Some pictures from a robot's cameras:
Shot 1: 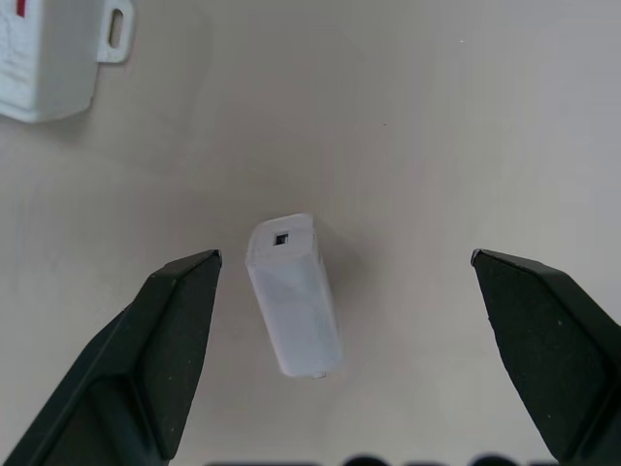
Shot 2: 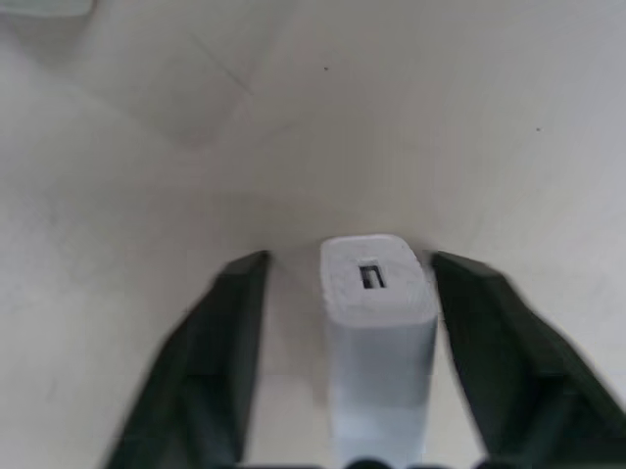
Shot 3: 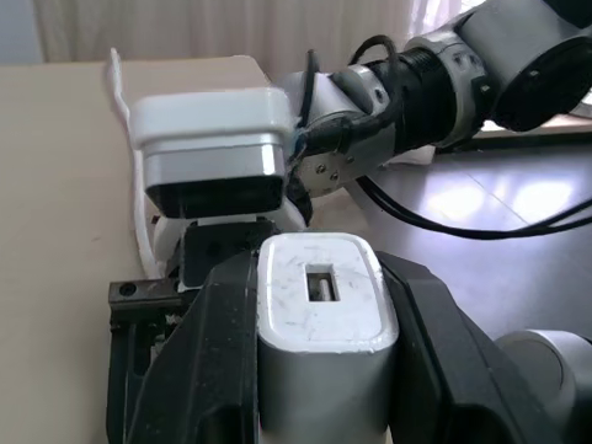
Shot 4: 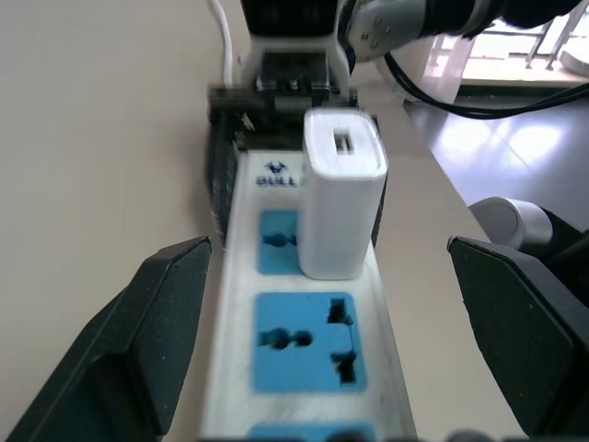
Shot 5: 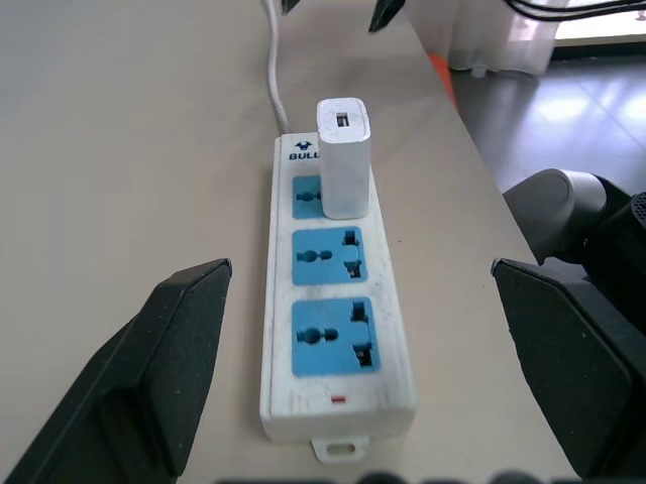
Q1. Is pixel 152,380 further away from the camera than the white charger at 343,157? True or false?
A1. false

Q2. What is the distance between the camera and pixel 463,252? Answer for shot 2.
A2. 10.5 centimetres

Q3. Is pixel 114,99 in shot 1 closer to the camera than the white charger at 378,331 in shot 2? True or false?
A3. false

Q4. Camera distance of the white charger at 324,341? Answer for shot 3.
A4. 7.2 centimetres

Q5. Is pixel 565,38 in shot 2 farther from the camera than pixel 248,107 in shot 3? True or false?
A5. false

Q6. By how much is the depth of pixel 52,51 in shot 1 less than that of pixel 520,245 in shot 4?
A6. 25.1 centimetres

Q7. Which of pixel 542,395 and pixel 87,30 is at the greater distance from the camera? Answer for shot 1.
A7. pixel 87,30

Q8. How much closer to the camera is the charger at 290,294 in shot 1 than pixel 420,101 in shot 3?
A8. 15.1 centimetres

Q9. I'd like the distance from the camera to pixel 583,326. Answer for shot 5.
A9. 6.8 centimetres

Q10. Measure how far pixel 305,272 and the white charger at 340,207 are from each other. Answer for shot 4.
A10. 2.9 centimetres

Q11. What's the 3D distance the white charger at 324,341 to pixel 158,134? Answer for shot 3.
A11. 8.4 centimetres

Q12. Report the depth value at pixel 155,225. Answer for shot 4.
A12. 18.9 centimetres

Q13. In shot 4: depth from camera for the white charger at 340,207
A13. 10.5 centimetres

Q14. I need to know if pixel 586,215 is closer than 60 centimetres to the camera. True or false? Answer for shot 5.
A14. true

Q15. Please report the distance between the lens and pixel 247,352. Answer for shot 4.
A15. 10.2 centimetres

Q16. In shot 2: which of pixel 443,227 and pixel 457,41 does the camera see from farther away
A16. pixel 443,227

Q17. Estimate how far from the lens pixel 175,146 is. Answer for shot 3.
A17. 13.3 centimetres

